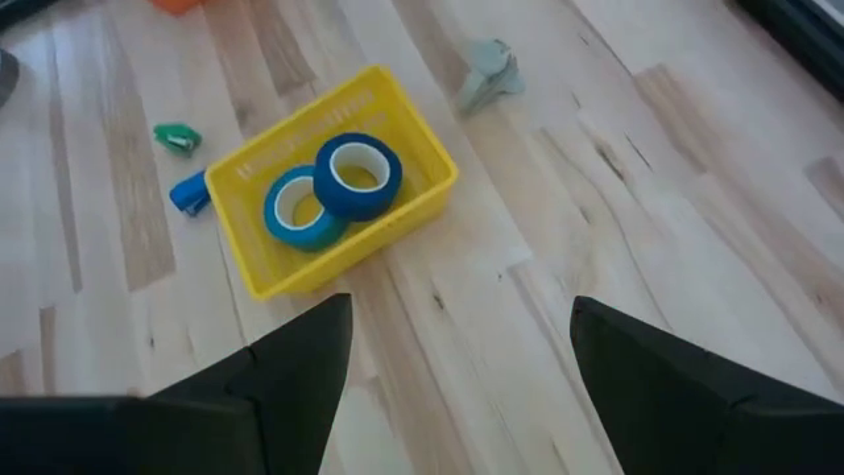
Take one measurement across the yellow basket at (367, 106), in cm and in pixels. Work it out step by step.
Physical size ≈ 15.2 cm
Edges: (232, 246), (427, 125)
Apparent size = √((427 − 232)² + (246 − 125)²) = 229 px
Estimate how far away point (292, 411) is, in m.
0.07
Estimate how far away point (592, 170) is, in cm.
30.6
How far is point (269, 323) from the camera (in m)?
0.32
